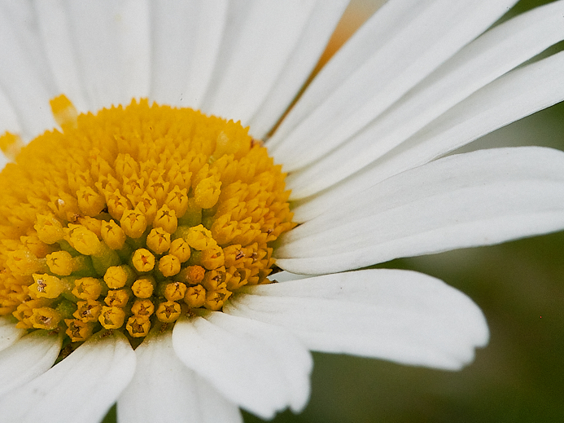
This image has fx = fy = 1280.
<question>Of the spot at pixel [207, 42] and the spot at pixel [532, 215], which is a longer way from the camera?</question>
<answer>Depth comparison of the spot at pixel [207, 42] and the spot at pixel [532, 215]: the farther is the spot at pixel [207, 42].</answer>
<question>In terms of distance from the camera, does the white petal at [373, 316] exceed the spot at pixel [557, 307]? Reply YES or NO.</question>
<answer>NO</answer>
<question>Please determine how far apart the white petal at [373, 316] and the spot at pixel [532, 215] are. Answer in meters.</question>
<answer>The spot at pixel [532, 215] lies at a distance from the white petal at [373, 316] of about 0.009m.</answer>
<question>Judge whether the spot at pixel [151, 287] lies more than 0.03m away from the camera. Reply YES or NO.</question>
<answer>YES</answer>
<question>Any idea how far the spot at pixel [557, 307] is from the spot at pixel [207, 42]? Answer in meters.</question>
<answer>Going straight from the spot at pixel [557, 307] to the spot at pixel [207, 42] covers 0.031m.</answer>
